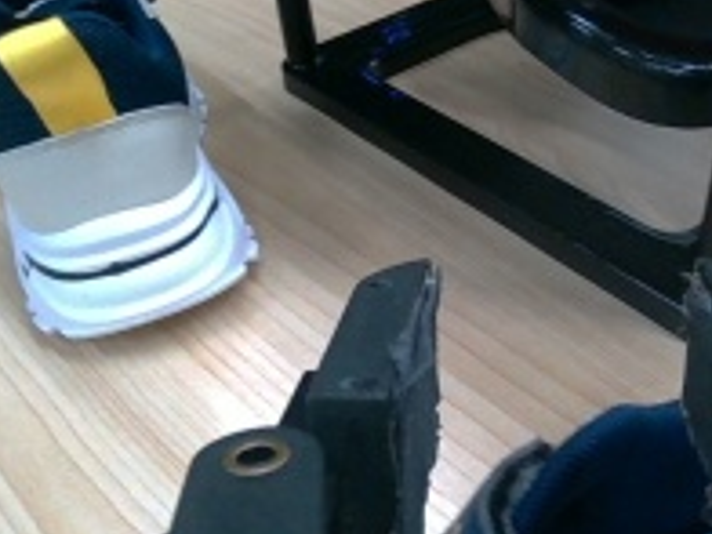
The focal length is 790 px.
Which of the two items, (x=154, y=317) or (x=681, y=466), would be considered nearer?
(x=681, y=466)

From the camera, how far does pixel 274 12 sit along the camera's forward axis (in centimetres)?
49.5

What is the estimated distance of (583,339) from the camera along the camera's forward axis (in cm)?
26.6

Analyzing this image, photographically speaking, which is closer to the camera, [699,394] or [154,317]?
[699,394]

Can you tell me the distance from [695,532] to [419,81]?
0.298 metres

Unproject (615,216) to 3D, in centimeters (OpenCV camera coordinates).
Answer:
(10.0, -2.0, 29.4)

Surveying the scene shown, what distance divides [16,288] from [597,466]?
0.859ft

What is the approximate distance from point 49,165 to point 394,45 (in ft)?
0.698

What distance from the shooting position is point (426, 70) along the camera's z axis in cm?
42.0

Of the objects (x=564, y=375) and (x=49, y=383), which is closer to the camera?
(x=564, y=375)

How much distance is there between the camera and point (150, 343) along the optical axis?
297 millimetres

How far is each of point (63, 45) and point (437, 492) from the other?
16.9 centimetres

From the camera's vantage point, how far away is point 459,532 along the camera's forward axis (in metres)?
0.123

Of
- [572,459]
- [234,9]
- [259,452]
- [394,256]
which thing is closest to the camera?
[259,452]

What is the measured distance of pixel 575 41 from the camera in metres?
0.219

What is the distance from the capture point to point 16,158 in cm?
26.3

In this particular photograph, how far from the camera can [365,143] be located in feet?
1.230

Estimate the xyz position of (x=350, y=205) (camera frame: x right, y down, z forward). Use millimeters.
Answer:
(-1, -26, 342)

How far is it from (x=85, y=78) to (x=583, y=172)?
0.652ft

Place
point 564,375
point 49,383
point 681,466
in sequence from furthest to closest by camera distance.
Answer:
1. point 49,383
2. point 564,375
3. point 681,466

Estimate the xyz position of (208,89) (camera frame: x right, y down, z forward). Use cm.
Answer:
(-7.4, -9.3, 43.2)

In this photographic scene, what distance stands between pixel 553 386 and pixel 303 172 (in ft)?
0.535

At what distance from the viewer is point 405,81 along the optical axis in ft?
1.358
